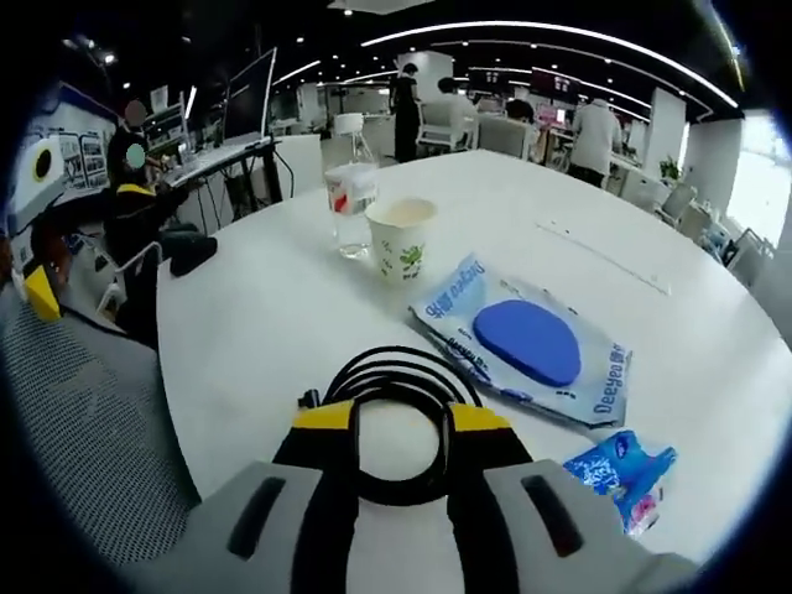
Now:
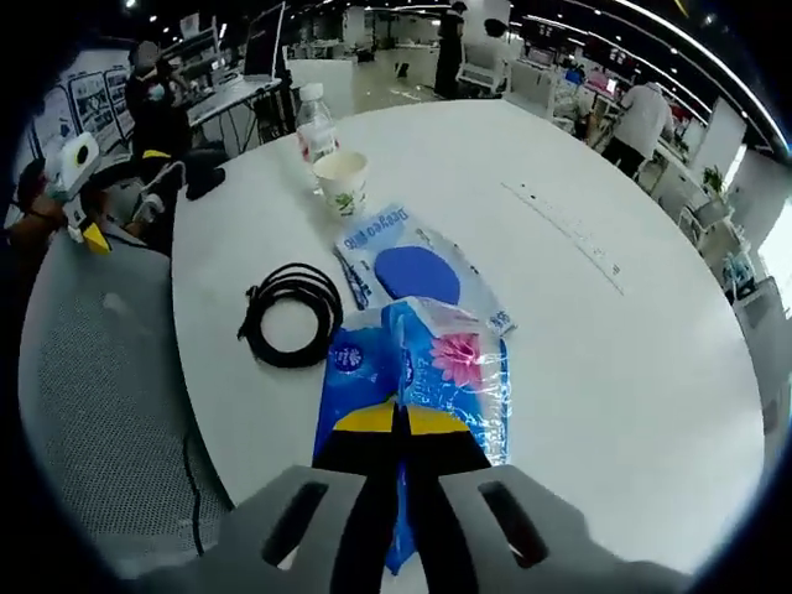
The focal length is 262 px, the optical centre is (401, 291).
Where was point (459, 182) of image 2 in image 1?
[501, 229]
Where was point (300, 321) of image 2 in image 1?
[406, 428]
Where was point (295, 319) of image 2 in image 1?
[397, 428]
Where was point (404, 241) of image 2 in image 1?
[492, 298]
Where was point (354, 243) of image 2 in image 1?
[438, 309]
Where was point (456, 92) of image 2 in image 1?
[416, 156]
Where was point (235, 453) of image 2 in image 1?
out of view
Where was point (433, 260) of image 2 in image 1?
[537, 311]
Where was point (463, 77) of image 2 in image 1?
[423, 139]
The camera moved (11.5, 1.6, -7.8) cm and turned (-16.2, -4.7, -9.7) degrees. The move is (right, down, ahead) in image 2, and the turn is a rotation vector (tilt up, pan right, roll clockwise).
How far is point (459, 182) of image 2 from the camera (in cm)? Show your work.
In image 1: (501, 229)
Lens distortion: too large to triangulate
Depth ≈ 42.0 cm
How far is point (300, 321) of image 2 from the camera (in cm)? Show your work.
In image 1: (406, 428)
Lens distortion: too large to triangulate
Depth ≈ 26.8 cm
